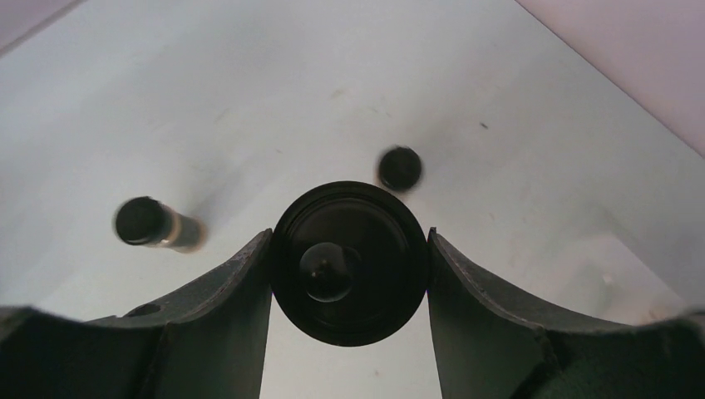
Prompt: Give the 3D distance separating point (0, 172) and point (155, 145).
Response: 17.4 cm

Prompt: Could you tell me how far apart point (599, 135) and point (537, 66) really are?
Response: 11.6 cm

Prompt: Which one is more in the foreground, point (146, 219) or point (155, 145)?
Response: point (146, 219)

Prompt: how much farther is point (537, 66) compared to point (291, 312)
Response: 31.9 cm

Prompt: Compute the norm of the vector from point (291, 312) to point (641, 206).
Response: 45.8 cm

